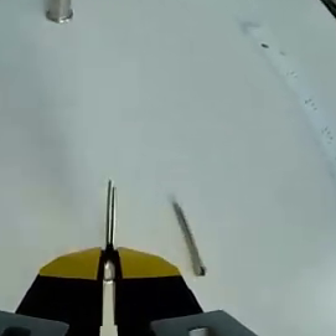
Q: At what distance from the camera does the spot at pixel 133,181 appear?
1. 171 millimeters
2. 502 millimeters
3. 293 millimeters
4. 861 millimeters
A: 1. 171 millimeters
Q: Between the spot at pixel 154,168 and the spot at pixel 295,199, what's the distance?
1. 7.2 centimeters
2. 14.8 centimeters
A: 2. 14.8 centimeters
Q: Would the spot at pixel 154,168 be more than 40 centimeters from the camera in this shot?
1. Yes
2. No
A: 2. No
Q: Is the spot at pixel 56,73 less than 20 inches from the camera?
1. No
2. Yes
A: 2. Yes
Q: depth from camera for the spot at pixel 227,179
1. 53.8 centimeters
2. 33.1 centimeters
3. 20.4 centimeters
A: 3. 20.4 centimeters
